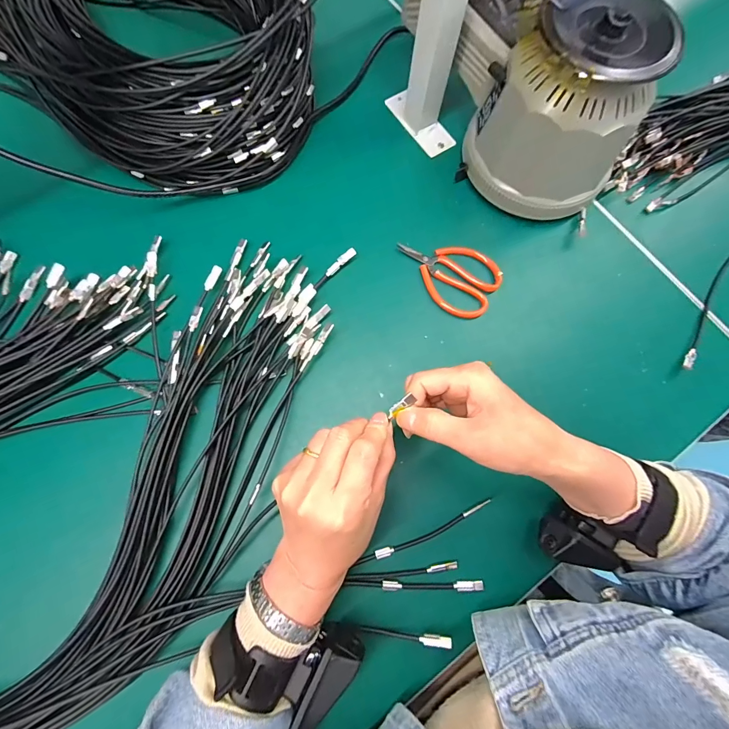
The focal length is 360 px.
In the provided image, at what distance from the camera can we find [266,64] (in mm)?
354

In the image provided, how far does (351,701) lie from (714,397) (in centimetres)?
44.0

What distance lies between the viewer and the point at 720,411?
0.35 metres

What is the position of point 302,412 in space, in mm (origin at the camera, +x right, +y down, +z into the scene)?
(-62, 48, 359)

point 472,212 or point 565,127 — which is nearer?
point 565,127

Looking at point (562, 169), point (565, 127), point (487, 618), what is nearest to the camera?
point (487, 618)

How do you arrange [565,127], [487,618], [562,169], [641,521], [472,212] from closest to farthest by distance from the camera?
[641,521], [487,618], [565,127], [562,169], [472,212]

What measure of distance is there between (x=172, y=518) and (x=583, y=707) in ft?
1.06

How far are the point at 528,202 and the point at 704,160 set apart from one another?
0.26m

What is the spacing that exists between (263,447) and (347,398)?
3.66 inches

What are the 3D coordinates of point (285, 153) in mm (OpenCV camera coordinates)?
(-90, -240, 414)

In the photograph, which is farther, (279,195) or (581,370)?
(279,195)

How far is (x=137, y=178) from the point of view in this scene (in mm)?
410

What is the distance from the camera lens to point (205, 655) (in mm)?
251

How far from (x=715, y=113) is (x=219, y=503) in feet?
2.28

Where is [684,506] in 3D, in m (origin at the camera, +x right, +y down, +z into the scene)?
(0.233, 0.104, 0.265)

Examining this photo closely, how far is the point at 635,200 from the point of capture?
1.401 ft

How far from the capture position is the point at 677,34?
0.30m

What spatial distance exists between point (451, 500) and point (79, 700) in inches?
13.24

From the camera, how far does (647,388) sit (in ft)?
1.21

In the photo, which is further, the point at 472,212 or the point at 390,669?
the point at 472,212

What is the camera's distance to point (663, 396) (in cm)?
36.4

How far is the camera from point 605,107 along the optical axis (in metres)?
0.31
